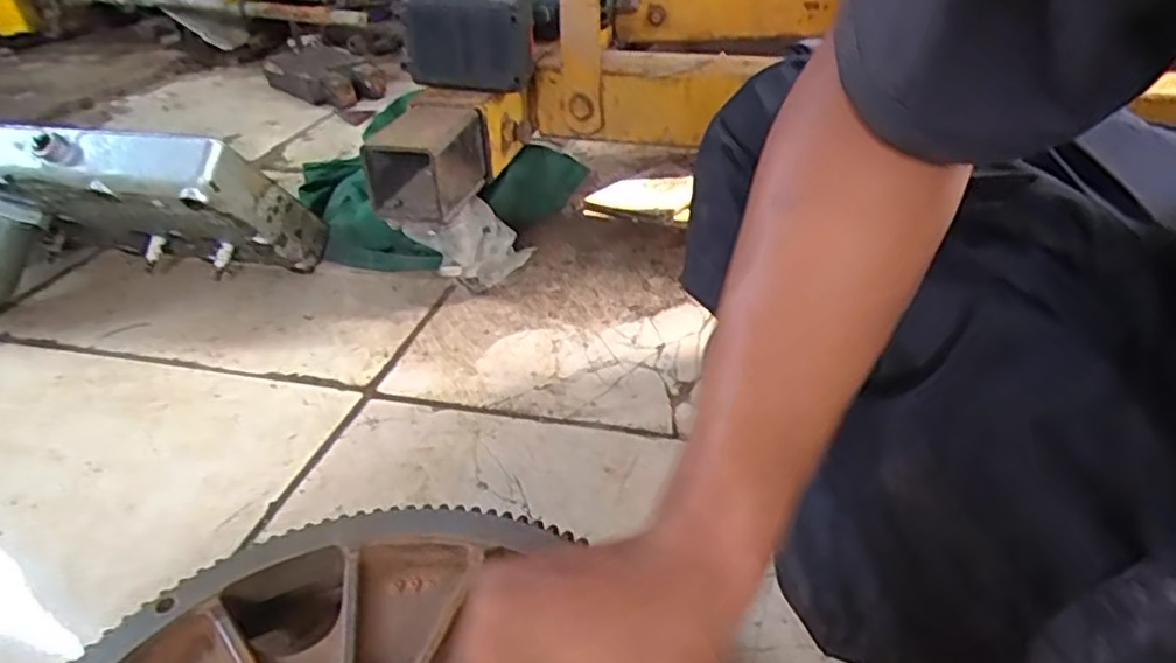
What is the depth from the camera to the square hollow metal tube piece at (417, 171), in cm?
61.9
